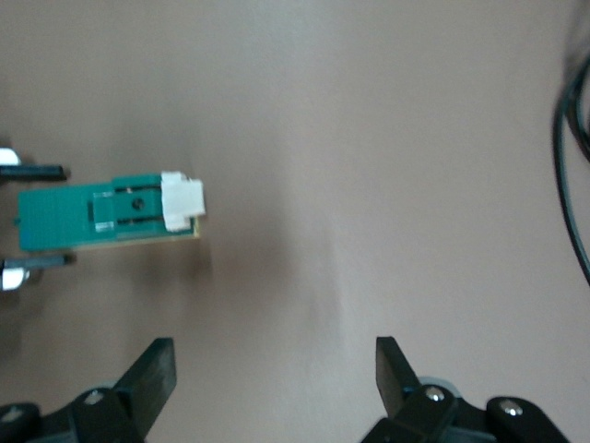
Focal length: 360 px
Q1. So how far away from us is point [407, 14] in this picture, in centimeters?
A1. 31.4 cm

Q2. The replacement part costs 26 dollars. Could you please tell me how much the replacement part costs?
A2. 26 dollars

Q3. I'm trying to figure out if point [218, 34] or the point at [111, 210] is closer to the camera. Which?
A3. the point at [111, 210]

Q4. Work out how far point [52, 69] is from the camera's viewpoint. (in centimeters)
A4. 28.9 cm

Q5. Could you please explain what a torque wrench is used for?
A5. It is used to tighten bolts or nuts to a specific torque.

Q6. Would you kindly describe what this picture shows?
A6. A small green and white device sits between dark prongs at the left, with black gripper jaws at the bottom and a dark cable at the right, all against a plain surface.

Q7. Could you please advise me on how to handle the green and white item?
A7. Gently, gripping it by its sides

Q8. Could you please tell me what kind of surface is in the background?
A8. It is a smooth, plain greyish-beige surface.

